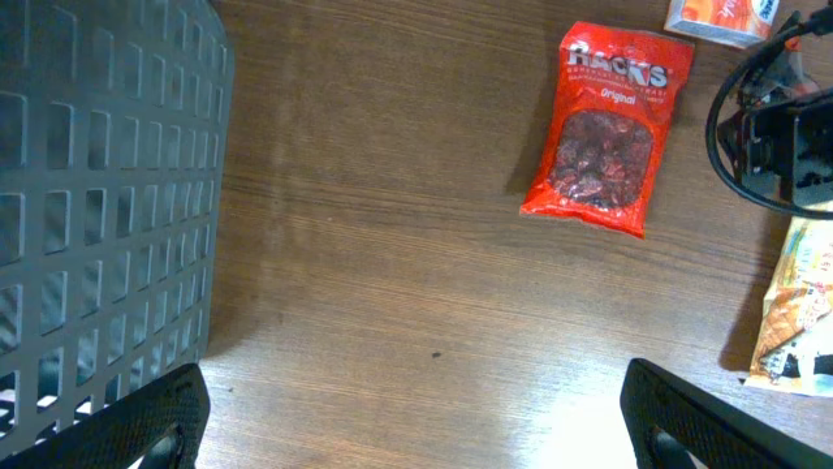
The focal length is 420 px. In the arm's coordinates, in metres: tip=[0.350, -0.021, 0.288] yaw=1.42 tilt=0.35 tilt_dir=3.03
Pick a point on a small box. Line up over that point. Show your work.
Small box: at (730, 21)
Spot straight below the gripper: (420, 237)
Offset right in the image ≈ 0.247 m
Offset up in the image ≈ 0.181 m
Image right, in the arm's axes = (cos(yaw), sin(yaw)) = (cos(1.42), sin(1.42)) = (0.150, 0.989)
Image up, in the arm's axes = (-sin(yaw), cos(yaw)) = (-0.989, 0.150)
Move = offset right * image right + offset up * image up = 0.247 * (0.150, 0.989) + 0.181 * (-0.989, 0.150) = (-0.142, 0.271) m
Target = tip + move = (0.350, -0.021) + (-0.142, 0.271) = (0.208, 0.250) m
Length of the move = sqrt((-0.142)^2 + 0.271^2) = 0.306 m
Lined up before the move (within 0.02 m)? 0.306 >= 0.02, so no
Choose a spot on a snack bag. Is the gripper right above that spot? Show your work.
Snack bag: at (622, 76)
Spot straight below the gripper: (420, 237)
Offset right in the image ≈ 0.164 m
Offset up in the image ≈ 0.139 m
Image right, in the arm's axes = (cos(yaw), sin(yaw)) = (cos(1.42), sin(1.42)) = (0.150, 0.989)
Image up, in the arm's axes = (-sin(yaw), cos(yaw)) = (-0.989, 0.150)
Move = offset right * image right + offset up * image up = 0.164 * (0.150, 0.989) + 0.139 * (-0.989, 0.150) = (-0.113, 0.183) m
Target = tip + move = (0.350, -0.021) + (-0.113, 0.183) = (0.237, 0.162) m
Length of the move = sqrt((-0.113)^2 + 0.183^2) = 0.215 m
Lined up (within 0.02 m)? 0.215 >= 0.02, so no
